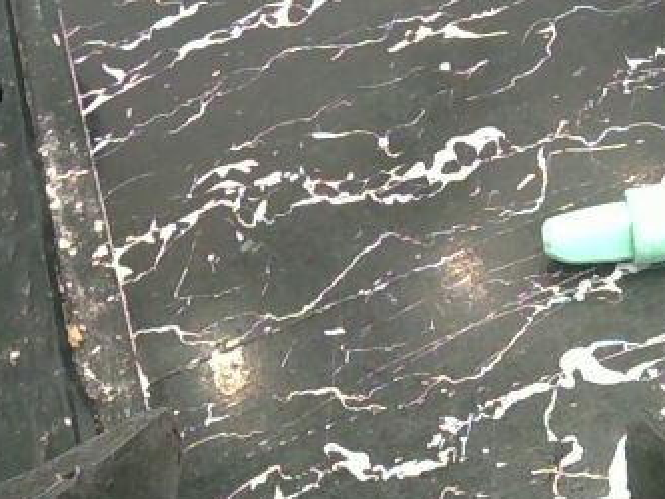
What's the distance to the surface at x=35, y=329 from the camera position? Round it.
Somewhere near 40 cm.

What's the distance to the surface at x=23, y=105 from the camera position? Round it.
Somewhere near 50 cm.

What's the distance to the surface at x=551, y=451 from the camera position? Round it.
Somewhere near 29 cm.

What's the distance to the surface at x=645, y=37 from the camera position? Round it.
Somewhere near 40 cm.

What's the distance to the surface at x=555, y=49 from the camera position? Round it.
Somewhere near 41 cm.

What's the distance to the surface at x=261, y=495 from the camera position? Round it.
Somewhere near 32 cm.

